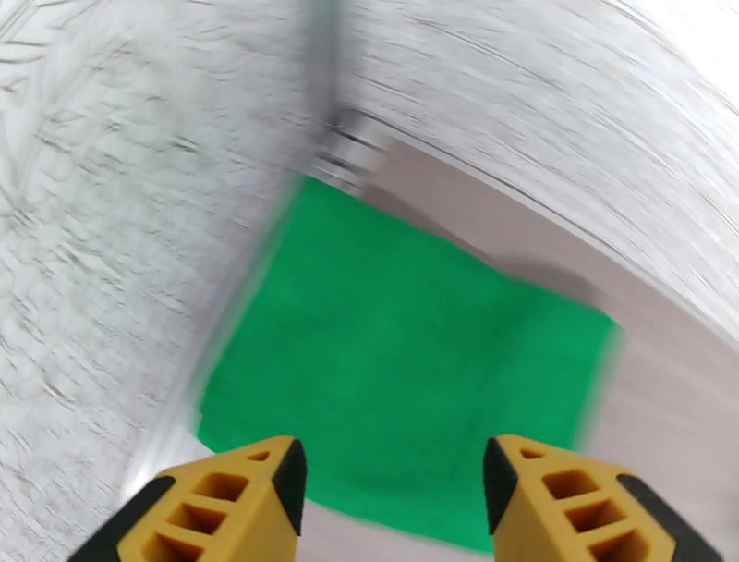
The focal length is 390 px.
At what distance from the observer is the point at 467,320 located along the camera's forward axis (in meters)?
0.253

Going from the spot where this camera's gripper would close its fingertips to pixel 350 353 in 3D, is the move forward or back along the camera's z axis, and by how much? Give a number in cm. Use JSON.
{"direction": "forward", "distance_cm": 14.8}

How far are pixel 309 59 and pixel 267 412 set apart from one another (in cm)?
24.9

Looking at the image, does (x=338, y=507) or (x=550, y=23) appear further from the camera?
(x=338, y=507)

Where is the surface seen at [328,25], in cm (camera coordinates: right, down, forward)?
(-3.7, -17.6, 23.0)

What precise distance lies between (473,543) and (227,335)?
8.91 inches

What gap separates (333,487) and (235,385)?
3.72 inches

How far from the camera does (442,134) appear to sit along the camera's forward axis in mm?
304

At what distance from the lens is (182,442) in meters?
0.235

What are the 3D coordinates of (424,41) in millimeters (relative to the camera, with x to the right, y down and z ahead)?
(29, -158, 226)

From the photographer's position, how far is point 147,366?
241 mm

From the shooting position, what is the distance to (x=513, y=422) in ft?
0.766

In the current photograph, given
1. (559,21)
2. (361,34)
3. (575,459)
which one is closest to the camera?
(575,459)

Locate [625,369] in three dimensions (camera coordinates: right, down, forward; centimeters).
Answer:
(21.9, 8.4, 28.6)

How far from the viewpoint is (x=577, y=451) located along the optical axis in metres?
0.261

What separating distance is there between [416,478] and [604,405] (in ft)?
0.587

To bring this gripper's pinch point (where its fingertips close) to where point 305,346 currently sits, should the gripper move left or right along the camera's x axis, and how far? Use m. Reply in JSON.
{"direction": "left", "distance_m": 0.051}

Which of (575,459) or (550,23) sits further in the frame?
(550,23)

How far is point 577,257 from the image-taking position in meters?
0.311

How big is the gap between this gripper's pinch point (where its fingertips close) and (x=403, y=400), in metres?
0.145

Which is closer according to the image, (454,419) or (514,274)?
(454,419)

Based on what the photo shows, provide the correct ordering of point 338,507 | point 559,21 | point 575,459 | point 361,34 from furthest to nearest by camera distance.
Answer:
point 361,34
point 338,507
point 559,21
point 575,459

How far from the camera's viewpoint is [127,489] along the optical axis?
219 mm

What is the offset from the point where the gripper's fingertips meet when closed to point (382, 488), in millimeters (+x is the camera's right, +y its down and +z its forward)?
(-1, 84, 124)

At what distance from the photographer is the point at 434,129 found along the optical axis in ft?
0.996

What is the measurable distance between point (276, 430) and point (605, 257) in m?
0.311

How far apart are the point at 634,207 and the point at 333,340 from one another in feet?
0.834
